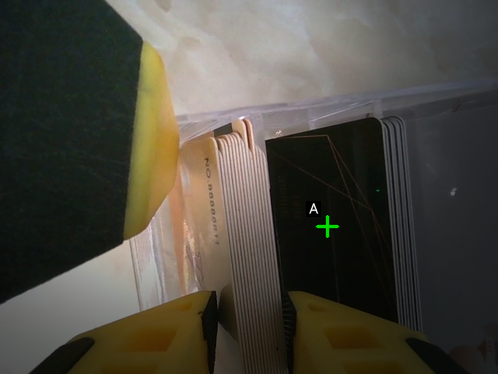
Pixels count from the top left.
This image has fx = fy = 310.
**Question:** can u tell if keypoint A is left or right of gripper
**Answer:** right

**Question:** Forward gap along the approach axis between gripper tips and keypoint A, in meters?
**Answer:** 0.005 m

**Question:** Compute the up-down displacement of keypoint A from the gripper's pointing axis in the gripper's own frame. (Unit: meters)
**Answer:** up 0.025 m

